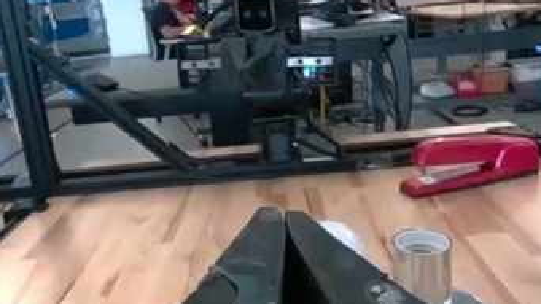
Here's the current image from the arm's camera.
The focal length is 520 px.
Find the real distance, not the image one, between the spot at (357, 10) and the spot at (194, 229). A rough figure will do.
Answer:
83 cm
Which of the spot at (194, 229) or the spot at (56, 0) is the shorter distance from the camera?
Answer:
the spot at (194, 229)
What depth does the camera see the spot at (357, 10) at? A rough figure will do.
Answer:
126 cm
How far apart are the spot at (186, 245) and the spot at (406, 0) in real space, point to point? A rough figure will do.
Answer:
223 cm
